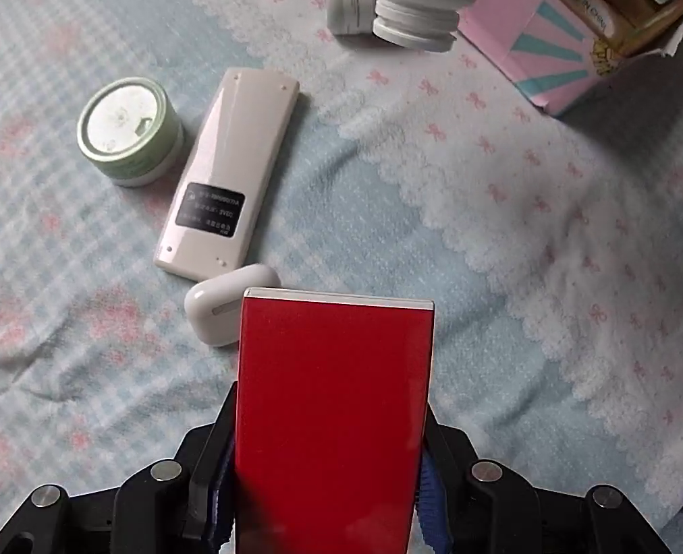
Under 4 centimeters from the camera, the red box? No
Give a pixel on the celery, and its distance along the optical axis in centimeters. The camera can't see the celery from here.
